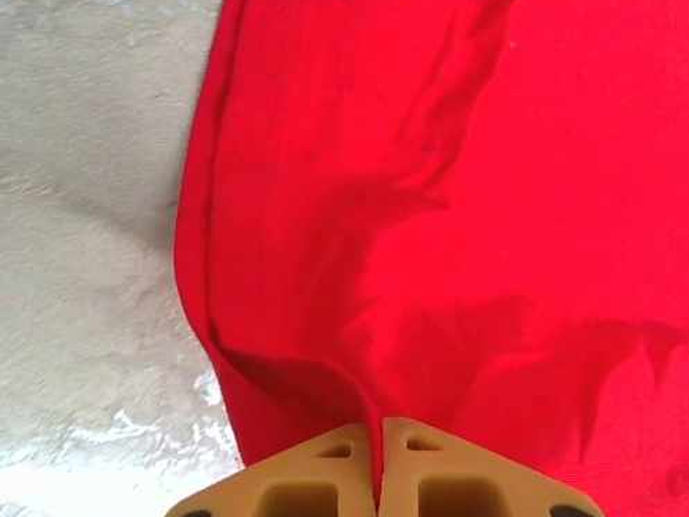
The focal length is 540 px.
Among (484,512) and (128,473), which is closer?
(484,512)

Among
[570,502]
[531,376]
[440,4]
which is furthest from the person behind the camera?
[531,376]

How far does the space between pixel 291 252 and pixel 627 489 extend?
0.18m

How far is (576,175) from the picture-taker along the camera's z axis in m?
0.21

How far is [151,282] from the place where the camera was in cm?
14.6

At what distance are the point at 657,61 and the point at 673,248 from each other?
0.270 feet

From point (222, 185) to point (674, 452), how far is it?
0.750 feet

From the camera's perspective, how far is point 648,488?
0.23 m

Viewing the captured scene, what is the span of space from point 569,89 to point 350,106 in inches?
3.75

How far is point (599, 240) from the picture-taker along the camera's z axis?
21.3cm

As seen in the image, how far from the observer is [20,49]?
0.416 ft

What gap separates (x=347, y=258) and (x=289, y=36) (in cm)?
6.5

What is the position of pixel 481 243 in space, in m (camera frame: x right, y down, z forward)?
(0.048, -0.005, 0.186)

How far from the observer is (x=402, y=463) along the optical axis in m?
0.07

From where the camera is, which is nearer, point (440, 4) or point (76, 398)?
point (76, 398)

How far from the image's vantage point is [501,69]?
184 millimetres

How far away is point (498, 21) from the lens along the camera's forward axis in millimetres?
182

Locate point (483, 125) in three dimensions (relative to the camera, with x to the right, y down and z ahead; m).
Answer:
(0.047, -0.045, 0.181)

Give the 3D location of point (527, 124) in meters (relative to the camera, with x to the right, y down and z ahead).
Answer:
(0.067, -0.049, 0.192)

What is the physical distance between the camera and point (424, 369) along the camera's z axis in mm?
177

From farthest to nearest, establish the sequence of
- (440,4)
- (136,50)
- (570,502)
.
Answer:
(440,4), (136,50), (570,502)

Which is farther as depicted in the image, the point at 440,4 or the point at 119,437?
the point at 440,4

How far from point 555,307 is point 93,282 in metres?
0.16
